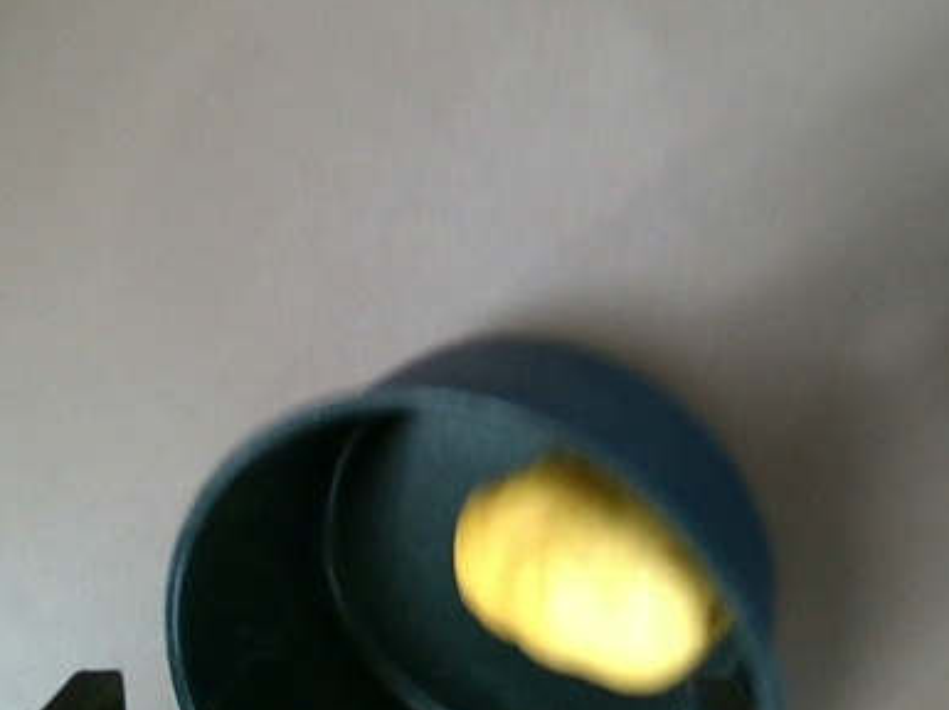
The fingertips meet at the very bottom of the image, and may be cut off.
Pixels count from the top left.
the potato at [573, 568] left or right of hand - Right
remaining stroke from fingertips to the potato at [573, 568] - 9.2 centimeters
